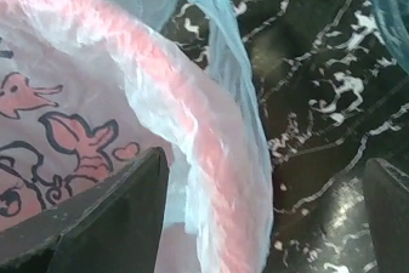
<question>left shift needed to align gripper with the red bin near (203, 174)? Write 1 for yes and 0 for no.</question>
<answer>1</answer>
